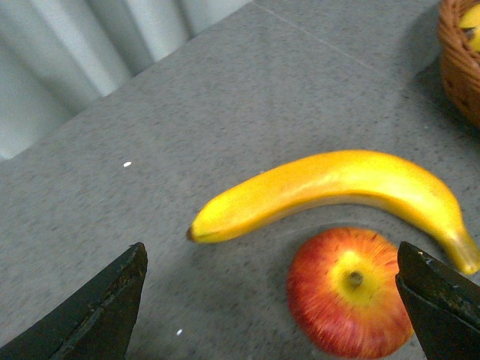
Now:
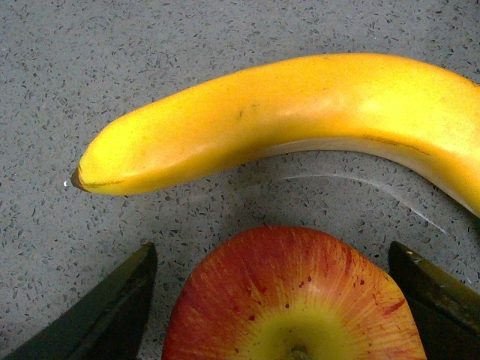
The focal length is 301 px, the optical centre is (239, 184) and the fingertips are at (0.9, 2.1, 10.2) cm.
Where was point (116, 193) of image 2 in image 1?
[213, 241]
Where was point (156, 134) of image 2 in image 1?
[237, 204]
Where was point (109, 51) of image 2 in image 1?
[192, 159]
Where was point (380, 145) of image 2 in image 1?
[361, 197]
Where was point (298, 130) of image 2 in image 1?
[314, 193]
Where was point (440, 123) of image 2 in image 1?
[390, 183]
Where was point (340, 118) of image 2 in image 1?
[336, 185]
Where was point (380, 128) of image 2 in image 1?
[359, 188]
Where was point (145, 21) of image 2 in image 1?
[212, 139]
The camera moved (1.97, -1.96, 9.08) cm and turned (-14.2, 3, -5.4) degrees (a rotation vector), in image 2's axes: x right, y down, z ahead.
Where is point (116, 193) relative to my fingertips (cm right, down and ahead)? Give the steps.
In image 1: (213, 241)
Lens distortion: small
Without the rotation = (213, 241) rotated by (14.2, -3, 5.4) degrees = (196, 163)
Shift in x = 196 - 116 = 80 px
Pixels from centre = 196 - 239 = -43 px
Depth = (focal length · move right - pixels from centre · move ahead) / shift = (301 · 1.97 - (-43) · 9.08) / 80 = (592.97 - (-390.44)) / 80 = 983.41 / 80 = 12.3 cm
Right of the camera = (x - centre x) · depth / focal length = (116 - 239) · 12.3 / 301 = -5.0 cm
Down from the camera = (y - centre y) · depth / focal length = (193 - 184) · 12.3 / 301 = 0.4 cm
From the fingertips = (right, down, depth) - fingertips = (-5.0, 0.4, 12.3) - (0.9, 2.1, 10.2) = (-5.9, -1.7, 2.1) cm
Between the fingers? no
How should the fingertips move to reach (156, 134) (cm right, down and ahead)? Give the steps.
In image 1: (237, 204)
Lens distortion: small
Without the rotation = (237, 204) rotated by (14.2, -3, 5.4) degrees = (223, 128)
Shift in x = 223 - 156 = 67 px
Pixels from centre = 223 - 239 = -16 px
Depth = (focal length · move right - pixels from centre · move ahead) / shift = (301 · 1.97 - (-16) · 9.08) / 67 = (592.97 - (-145.28)) / 67 = 738.25 / 67 = 11.0 cm
Right of the camera = (x - centre x) · depth / focal length = (156 - 239) · 11.0 / 301 = -3.0 cm
Down from the camera = (y - centre y) · depth / focal length = (134 - 184) · 11.0 / 301 = -1.8 cm
From the fingertips = (right, down, depth) - fingertips = (-3.0, -1.8, 11.0) - (0.9, 2.1, 10.2) = (-3.9, -3.9, 0.8) cm
Between the fingers? no
